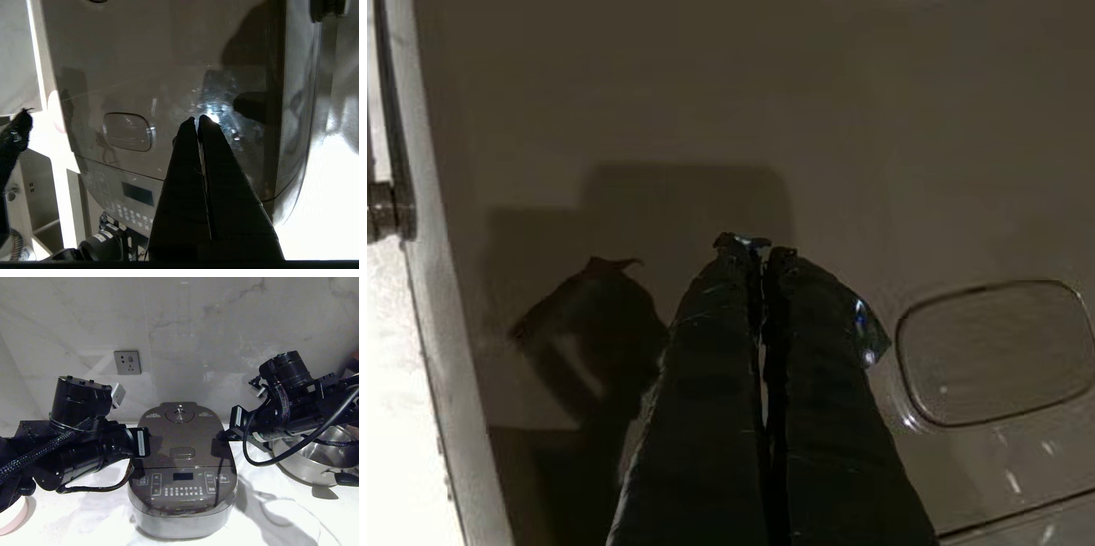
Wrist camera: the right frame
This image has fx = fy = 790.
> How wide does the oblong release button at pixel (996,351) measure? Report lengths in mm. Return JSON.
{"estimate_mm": 31}
